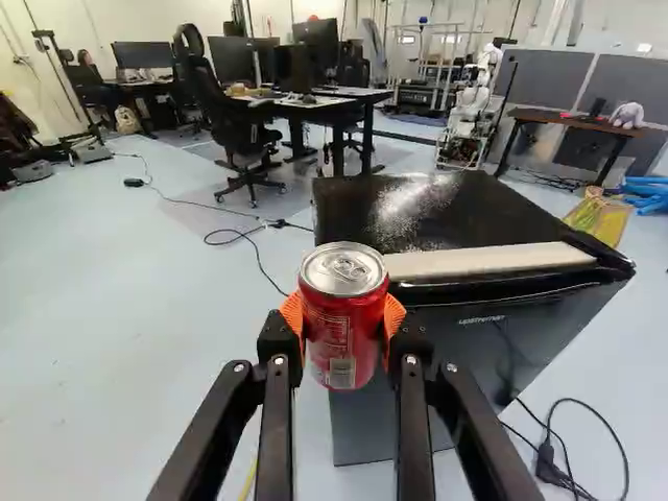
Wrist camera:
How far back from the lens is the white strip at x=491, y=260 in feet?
1.2 feet
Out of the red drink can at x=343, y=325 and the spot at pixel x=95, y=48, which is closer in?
the red drink can at x=343, y=325
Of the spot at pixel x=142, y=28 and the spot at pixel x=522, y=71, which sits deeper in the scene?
the spot at pixel x=142, y=28
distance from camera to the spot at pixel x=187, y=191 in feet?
8.0 feet
